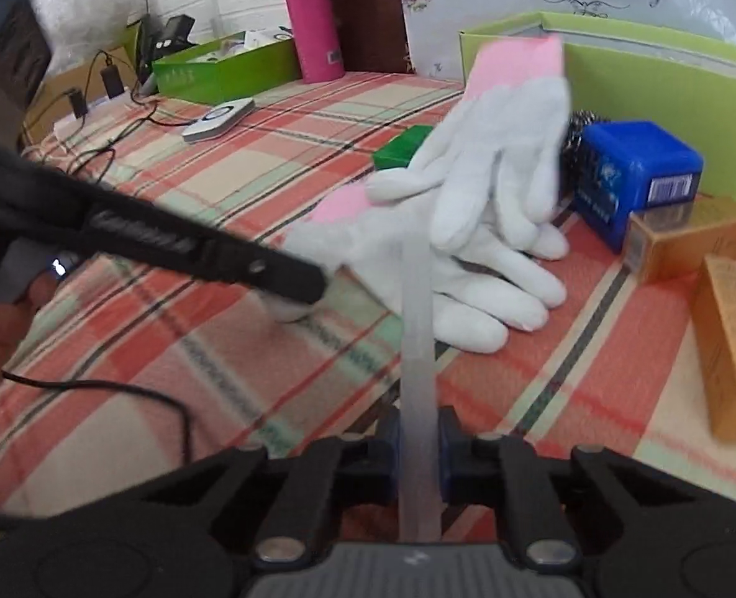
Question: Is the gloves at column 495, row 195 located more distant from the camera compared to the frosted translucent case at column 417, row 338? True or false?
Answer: true

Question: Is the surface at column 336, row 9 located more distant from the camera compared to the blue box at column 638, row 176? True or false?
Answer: true

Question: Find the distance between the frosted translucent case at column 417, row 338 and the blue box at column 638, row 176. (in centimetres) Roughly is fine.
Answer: 14 cm

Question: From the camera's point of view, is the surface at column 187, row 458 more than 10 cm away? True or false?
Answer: true

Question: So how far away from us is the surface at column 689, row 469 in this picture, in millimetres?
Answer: 129 mm

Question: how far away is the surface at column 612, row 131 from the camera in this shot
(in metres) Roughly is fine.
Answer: 0.21 m

